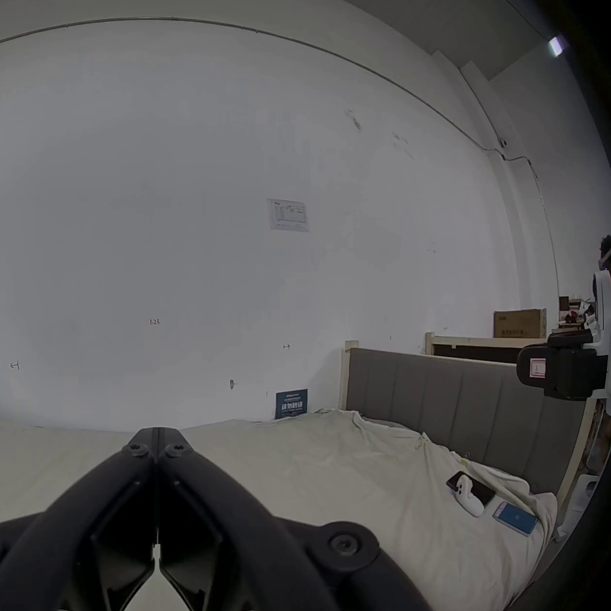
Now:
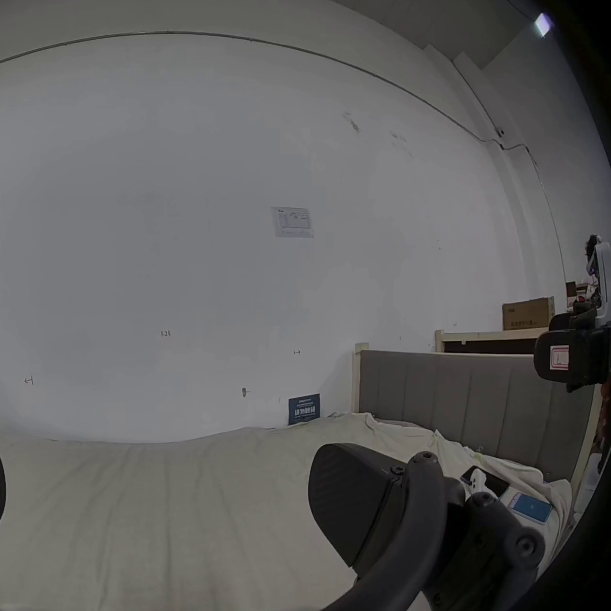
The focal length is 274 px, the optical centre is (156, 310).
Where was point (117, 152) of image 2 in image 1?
[113, 136]
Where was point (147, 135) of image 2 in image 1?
[145, 121]
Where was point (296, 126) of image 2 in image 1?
[296, 120]
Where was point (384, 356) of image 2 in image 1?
[373, 355]
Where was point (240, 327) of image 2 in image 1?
[231, 319]
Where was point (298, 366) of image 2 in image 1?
[286, 360]
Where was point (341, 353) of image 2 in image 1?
[330, 349]
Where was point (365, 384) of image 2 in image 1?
[353, 381]
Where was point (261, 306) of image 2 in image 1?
[252, 299]
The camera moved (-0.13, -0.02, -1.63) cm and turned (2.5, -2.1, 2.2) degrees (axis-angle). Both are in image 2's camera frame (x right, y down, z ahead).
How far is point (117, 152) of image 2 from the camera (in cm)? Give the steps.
In image 1: (113, 136)
Lens distortion: too large to triangulate
Depth ≈ 125.0 cm
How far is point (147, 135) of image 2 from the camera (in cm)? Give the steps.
In image 1: (145, 121)
Lens distortion: too large to triangulate
Depth ≈ 125.6 cm
